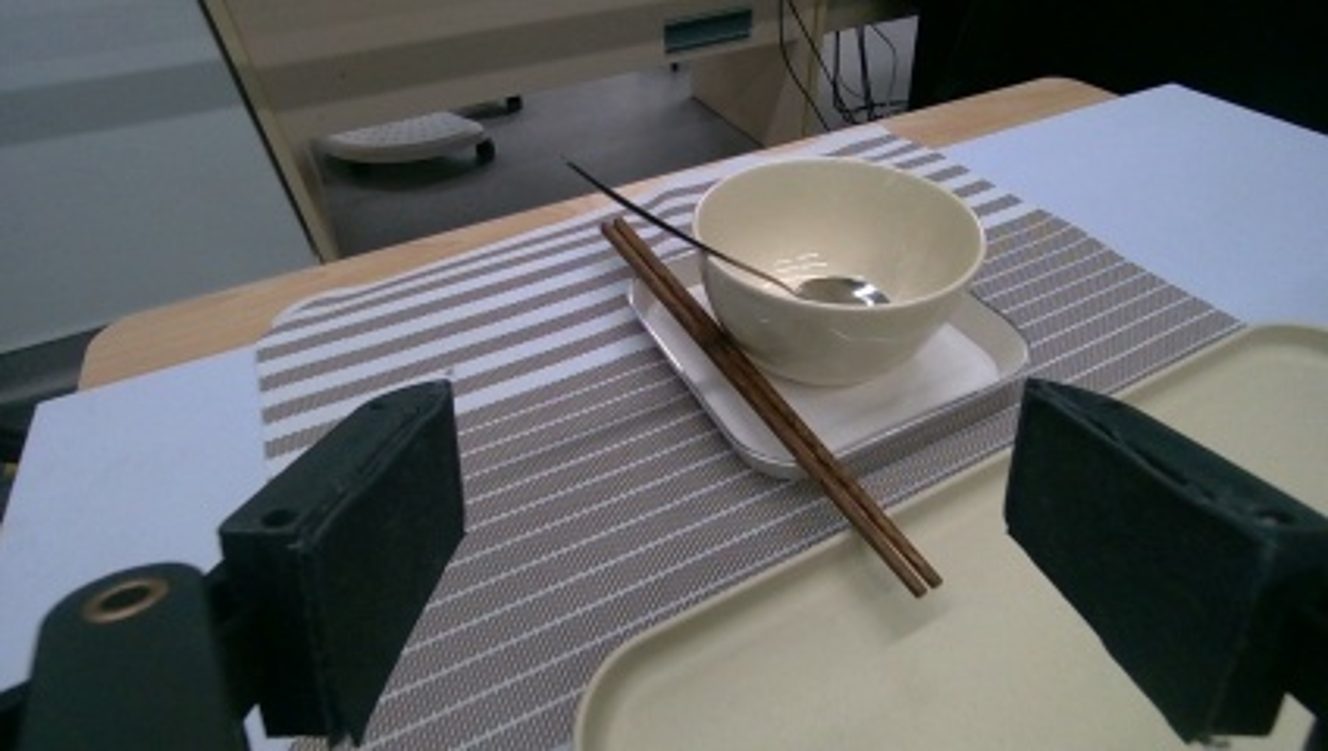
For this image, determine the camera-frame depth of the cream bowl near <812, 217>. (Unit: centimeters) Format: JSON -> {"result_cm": 34}
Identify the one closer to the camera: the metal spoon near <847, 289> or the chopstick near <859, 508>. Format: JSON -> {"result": "chopstick"}
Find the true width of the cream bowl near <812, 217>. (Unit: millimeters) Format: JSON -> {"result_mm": 110}
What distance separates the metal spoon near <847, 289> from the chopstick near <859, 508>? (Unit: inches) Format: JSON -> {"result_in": 5}
